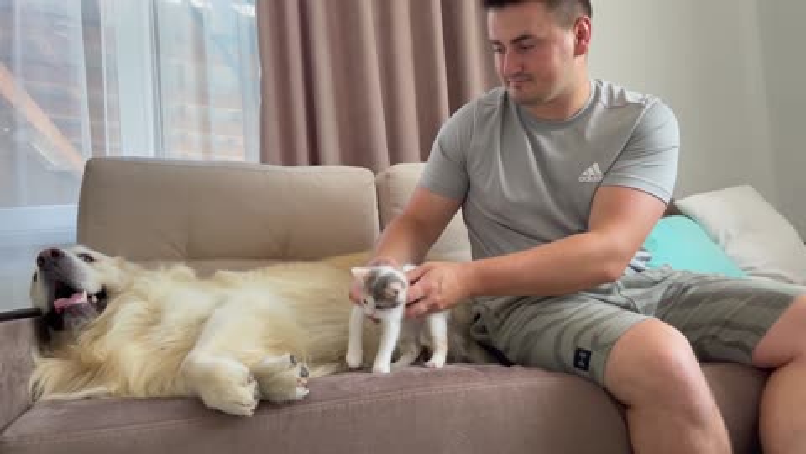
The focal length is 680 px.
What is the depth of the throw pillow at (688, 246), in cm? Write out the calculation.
Endpoints: (648, 261), (745, 273)
True span: about 29.3 cm
Span in pixels = sqrt((745 - 648)^2 + (273 - 261)^2) = 98 px
Distance from the camera = focal length * true span / span in pixels = 680 * 29.3 / 98 = 203.3 cm
